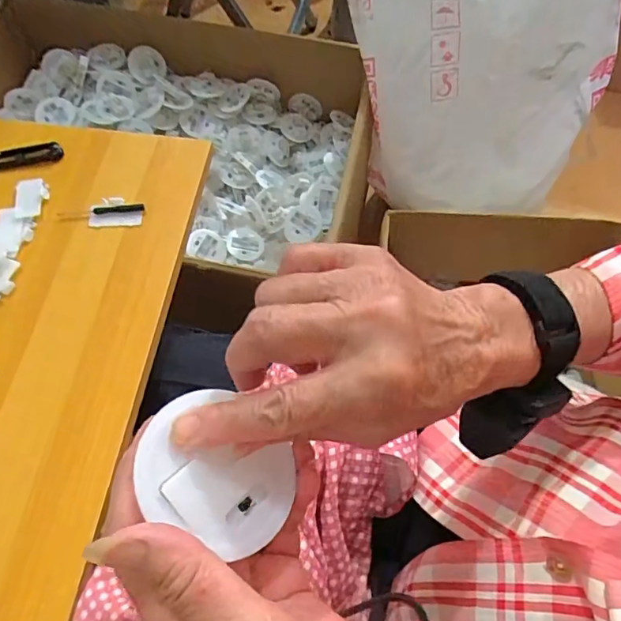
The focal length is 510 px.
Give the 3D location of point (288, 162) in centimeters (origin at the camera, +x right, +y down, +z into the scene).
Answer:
(-4.1, -28.3, 98.6)

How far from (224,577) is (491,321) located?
0.523ft

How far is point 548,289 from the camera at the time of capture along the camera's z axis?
257 millimetres

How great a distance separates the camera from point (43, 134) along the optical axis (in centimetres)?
50.0

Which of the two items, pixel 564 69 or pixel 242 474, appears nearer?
pixel 242 474

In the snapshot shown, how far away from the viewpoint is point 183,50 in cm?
94.7

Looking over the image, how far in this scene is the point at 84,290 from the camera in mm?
431

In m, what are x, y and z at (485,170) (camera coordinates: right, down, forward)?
(0.291, -0.231, 0.844)

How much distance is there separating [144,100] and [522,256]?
2.307 ft

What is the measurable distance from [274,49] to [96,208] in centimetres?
56.8

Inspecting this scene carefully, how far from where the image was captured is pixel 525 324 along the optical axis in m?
0.243

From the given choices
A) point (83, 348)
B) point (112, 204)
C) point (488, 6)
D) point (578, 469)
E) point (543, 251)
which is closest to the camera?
point (578, 469)

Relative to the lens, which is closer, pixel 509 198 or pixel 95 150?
pixel 95 150

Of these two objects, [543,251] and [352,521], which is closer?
[352,521]

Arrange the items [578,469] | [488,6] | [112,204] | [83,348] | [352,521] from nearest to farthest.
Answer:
[578,469] → [352,521] → [83,348] → [112,204] → [488,6]

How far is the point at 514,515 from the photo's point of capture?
0.924 ft

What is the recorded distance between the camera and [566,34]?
684mm

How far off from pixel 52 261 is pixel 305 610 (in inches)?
14.45

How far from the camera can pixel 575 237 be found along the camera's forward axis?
743mm

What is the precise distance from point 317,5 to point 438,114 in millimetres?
703

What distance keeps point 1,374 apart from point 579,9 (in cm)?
77.9

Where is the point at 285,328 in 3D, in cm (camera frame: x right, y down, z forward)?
(-0.9, 0.7, 19.2)

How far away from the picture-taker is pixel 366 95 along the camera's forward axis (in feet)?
2.680
